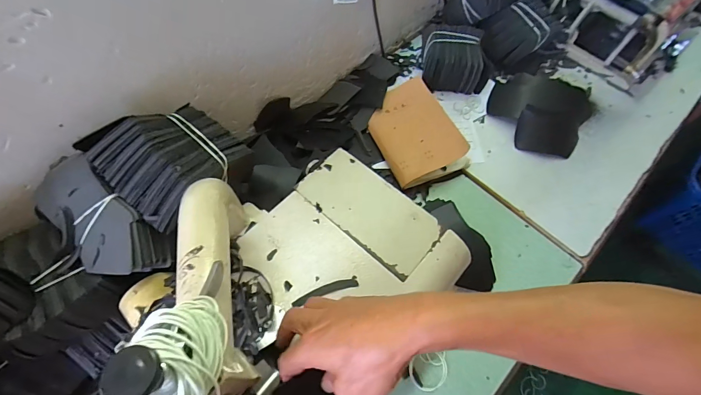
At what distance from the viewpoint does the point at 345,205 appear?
0.441 metres

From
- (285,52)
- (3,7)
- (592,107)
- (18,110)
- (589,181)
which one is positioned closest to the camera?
(3,7)

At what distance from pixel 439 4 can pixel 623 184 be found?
0.553 m

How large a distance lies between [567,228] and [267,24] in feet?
1.942

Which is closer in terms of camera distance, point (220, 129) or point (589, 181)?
point (220, 129)

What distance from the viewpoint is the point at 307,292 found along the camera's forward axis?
0.385 metres

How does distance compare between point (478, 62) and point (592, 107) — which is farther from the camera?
point (592, 107)

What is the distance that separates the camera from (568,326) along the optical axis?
0.728 feet

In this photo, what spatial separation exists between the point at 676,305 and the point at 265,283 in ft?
1.113

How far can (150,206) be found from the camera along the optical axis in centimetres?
37.6

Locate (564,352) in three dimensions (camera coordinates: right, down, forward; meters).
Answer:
(0.138, 0.100, 0.228)

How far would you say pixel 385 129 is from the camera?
0.656 metres

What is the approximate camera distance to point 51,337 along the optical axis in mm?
362

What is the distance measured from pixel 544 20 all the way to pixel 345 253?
0.716m

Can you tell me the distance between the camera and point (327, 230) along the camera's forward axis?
0.424 m

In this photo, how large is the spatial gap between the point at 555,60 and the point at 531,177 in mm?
383

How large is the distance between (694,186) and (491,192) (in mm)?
1594

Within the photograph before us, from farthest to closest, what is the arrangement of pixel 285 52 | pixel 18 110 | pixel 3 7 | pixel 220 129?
pixel 285 52 → pixel 220 129 → pixel 18 110 → pixel 3 7

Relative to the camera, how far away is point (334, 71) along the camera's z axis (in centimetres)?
69.5

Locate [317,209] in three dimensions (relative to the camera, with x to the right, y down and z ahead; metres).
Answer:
(-0.040, 0.015, 0.437)

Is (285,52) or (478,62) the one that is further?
(478,62)

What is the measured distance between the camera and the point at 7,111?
1.123ft

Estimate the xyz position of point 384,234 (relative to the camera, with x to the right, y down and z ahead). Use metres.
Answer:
(0.040, 0.045, 0.424)
